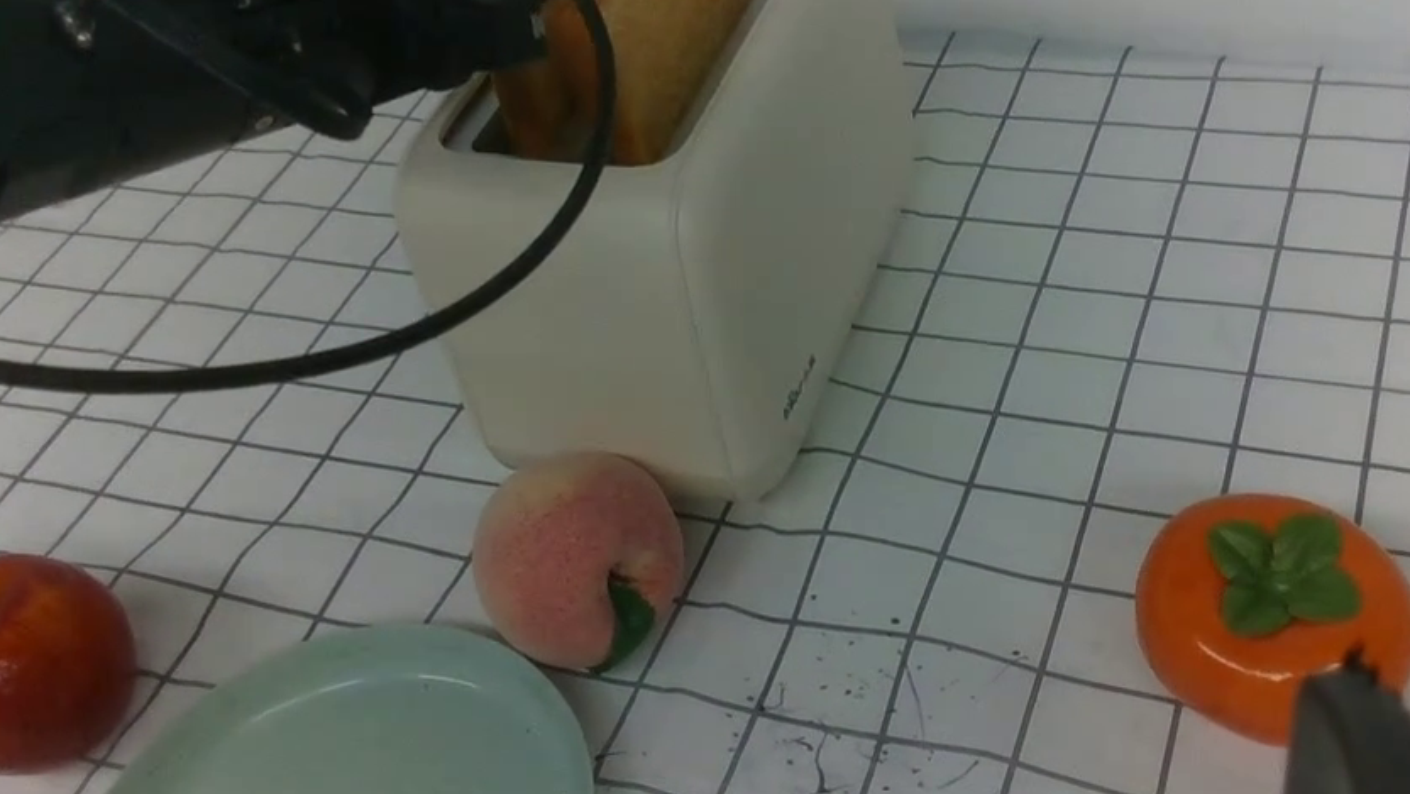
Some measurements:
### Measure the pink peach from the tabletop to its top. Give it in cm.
6.8 centimetres

